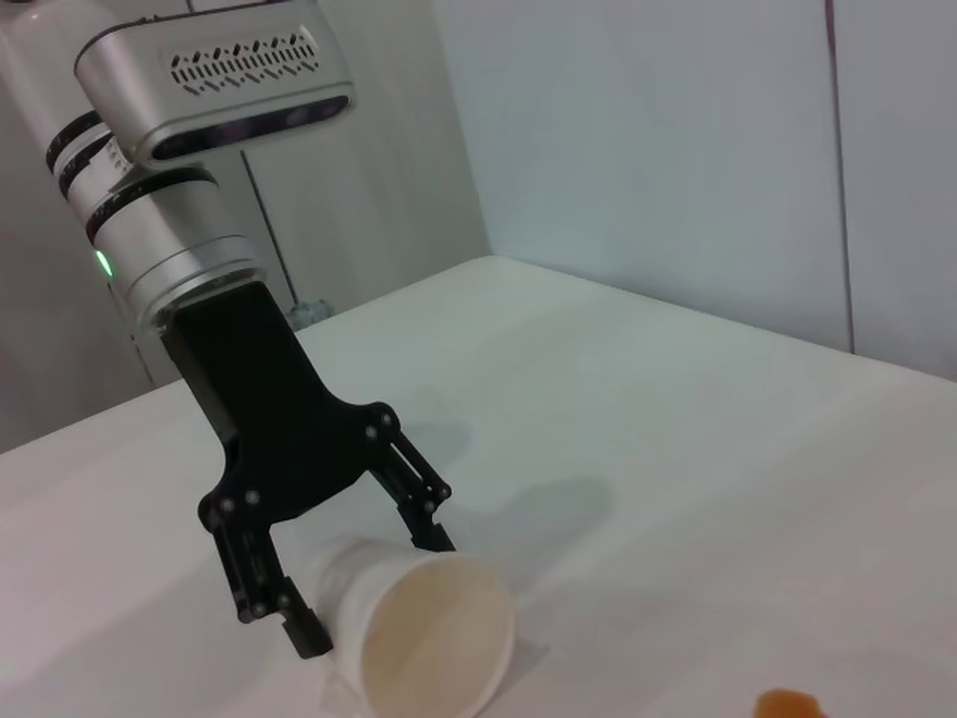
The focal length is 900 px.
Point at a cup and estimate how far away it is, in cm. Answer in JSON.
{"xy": [420, 621], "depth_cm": 36.2}
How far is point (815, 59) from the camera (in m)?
0.532
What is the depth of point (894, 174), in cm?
52.0
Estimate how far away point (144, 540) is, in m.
0.553
